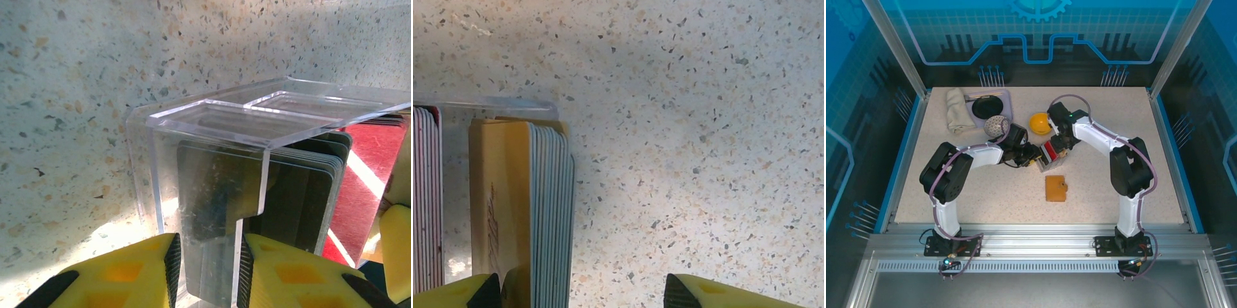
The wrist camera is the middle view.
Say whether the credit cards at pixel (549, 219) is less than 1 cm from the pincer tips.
No.
